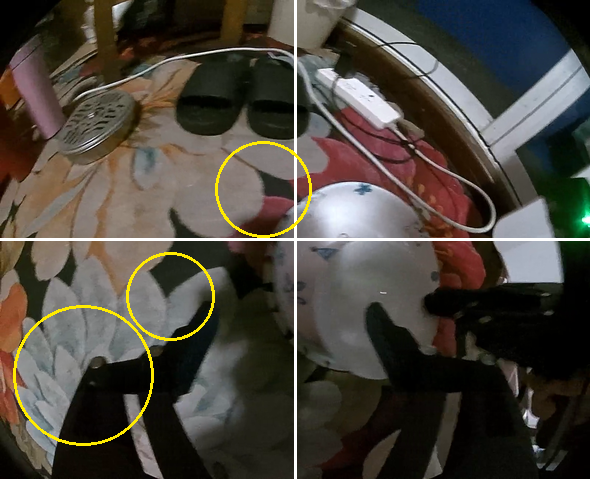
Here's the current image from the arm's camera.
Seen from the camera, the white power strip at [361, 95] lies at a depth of 35.8 cm.
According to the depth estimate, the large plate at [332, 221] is 23.5 cm from the camera.
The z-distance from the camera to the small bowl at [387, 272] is 17.3 cm.
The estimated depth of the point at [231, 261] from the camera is 22.7 cm.
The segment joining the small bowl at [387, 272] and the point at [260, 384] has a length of 16.1 cm.
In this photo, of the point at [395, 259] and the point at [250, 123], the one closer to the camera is the point at [395, 259].
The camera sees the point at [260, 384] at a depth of 19.5 cm.
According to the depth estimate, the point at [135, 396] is 15.1 cm from the camera.
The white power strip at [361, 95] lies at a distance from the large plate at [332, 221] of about 30.7 cm.
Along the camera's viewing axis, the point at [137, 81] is 26.5 cm out.
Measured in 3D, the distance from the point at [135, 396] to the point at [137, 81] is 49.9 cm.
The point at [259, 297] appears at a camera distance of 22.3 cm.
